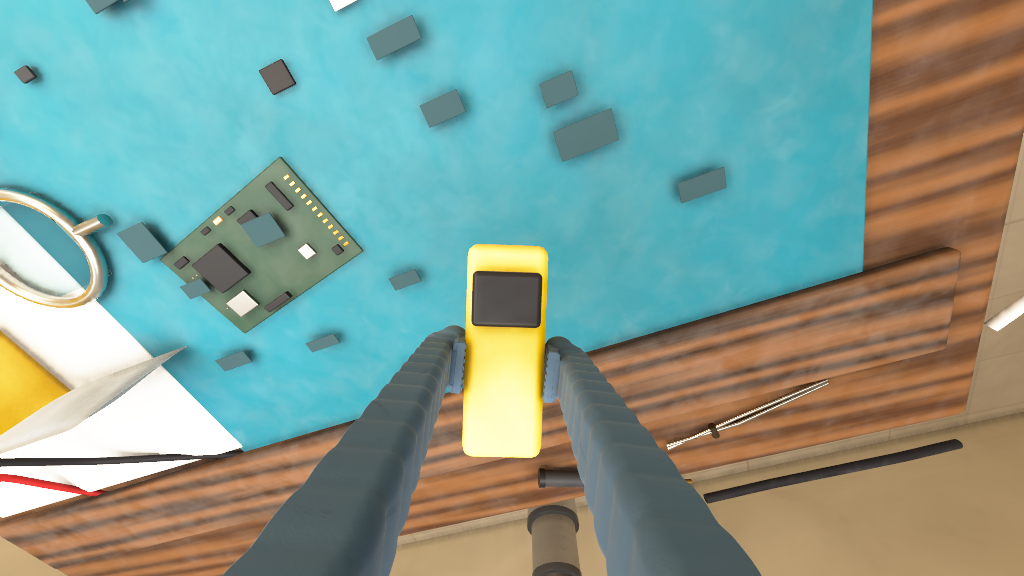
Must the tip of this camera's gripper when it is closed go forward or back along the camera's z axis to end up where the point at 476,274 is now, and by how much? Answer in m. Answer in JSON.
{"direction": "back", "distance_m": 0.040}

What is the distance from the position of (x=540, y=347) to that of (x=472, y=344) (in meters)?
0.050

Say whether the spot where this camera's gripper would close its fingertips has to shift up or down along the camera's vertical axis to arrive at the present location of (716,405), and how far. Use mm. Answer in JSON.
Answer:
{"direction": "down", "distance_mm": 121}

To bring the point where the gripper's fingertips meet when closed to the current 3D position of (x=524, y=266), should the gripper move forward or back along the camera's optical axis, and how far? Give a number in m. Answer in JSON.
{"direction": "back", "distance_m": 0.032}

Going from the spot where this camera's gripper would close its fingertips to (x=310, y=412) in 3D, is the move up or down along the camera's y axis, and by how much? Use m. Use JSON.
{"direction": "down", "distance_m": 0.148}

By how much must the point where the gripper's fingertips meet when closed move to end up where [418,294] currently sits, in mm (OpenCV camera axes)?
(-123, -51, 208)

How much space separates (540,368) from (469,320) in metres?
0.063

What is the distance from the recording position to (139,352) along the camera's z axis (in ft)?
1.834

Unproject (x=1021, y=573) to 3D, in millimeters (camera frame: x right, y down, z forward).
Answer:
(1654, 927, 1186)

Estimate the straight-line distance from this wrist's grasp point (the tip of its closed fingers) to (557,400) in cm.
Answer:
30.1

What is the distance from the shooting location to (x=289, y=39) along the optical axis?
37.5 cm

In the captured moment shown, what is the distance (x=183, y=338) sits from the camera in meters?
0.548

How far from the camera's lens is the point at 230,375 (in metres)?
0.578

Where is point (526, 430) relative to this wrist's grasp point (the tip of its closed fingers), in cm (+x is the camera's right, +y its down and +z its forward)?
(1.7, 4.5, -2.7)

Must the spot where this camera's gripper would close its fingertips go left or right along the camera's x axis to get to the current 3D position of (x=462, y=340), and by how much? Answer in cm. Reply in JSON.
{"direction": "left", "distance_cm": 3.0}

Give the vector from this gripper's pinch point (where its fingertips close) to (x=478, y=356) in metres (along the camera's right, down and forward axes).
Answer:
(-0.018, -0.010, -0.030)

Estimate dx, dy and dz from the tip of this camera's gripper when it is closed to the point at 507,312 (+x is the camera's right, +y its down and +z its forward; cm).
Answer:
(0.3, -4.3, -3.9)

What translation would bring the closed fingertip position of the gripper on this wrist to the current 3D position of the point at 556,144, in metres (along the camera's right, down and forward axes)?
(0.057, -0.223, 0.118)

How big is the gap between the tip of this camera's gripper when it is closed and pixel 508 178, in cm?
23.3

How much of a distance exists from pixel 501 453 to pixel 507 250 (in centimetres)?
15.0
